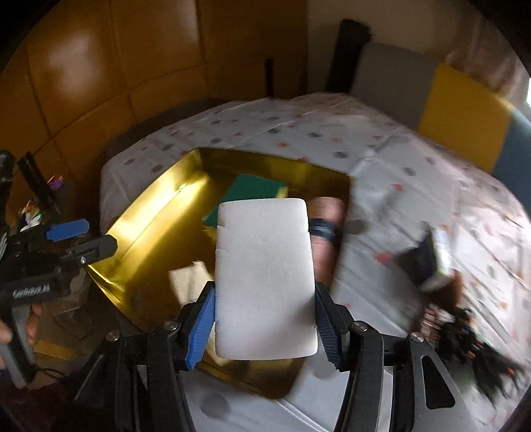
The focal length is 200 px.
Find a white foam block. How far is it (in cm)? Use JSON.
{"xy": [264, 267], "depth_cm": 11.2}
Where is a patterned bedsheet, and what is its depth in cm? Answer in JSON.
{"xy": [408, 182], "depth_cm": 33.6}
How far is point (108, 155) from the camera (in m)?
0.521
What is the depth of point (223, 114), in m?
0.573
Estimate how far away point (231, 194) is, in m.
0.264
